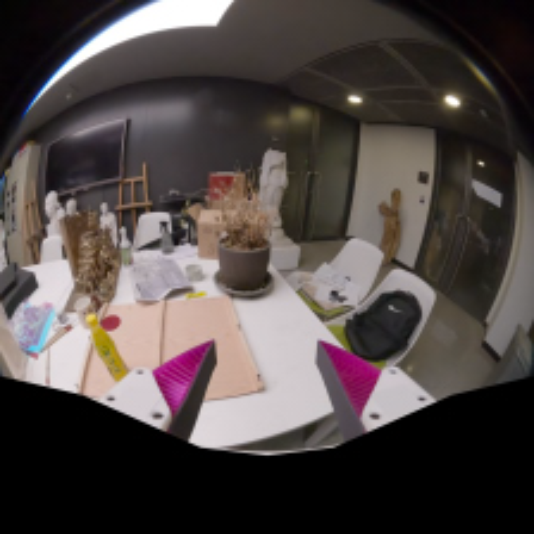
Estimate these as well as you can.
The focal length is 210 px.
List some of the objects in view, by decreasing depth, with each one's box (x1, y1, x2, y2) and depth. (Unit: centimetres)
1. white statue: [260, 150, 288, 243]; 241.9 cm
2. wooden easel: [114, 162, 153, 234]; 216.4 cm
3. white chair: [134, 212, 172, 250]; 182.8 cm
4. white chair: [286, 238, 384, 303]; 153.2 cm
5. white chair: [329, 269, 436, 367]; 111.6 cm
6. cardboard box: [198, 210, 222, 260]; 110.7 cm
7. black backpack: [346, 291, 422, 360]; 94.9 cm
8. newspaper: [131, 257, 193, 303]; 90.3 cm
9. dried flower bunch: [222, 188, 272, 250]; 86.0 cm
10. potted dried plant: [219, 191, 272, 291]; 85.9 cm
11. brown drawing board: [81, 296, 262, 401]; 59.5 cm
12. yellow bottle: [86, 315, 129, 381]; 34.7 cm

